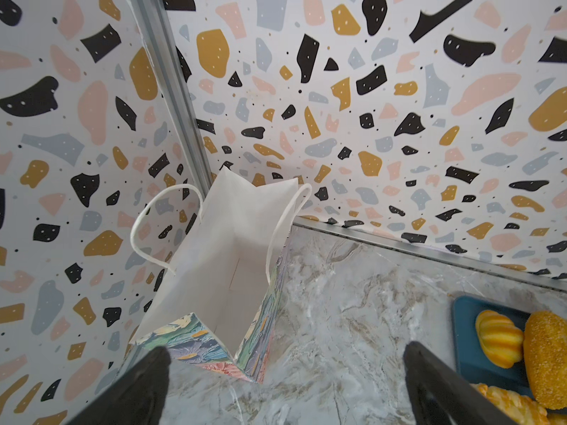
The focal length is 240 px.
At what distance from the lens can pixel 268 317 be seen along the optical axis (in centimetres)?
29.9

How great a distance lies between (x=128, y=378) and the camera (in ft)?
0.242

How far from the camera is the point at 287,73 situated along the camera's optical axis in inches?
15.10

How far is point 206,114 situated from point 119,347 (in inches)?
17.74

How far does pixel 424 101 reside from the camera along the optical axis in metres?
0.365

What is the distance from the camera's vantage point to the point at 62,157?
30.0 centimetres

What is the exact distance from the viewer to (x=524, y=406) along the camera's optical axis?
352 mm

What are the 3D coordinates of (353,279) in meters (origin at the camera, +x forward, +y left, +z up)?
(0.520, -0.154, -0.140)

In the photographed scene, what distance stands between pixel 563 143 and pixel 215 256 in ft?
1.801

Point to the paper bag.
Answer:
(229,258)

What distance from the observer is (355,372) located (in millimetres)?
416

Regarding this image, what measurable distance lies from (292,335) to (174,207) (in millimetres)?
358

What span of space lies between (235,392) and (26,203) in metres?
0.385

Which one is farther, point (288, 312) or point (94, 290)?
point (288, 312)

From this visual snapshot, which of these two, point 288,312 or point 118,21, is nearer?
point 118,21

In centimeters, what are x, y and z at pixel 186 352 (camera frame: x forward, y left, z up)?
(28.3, 11.8, -16.0)

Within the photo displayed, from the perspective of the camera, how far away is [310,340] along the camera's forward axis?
44.6 cm

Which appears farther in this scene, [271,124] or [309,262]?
[309,262]
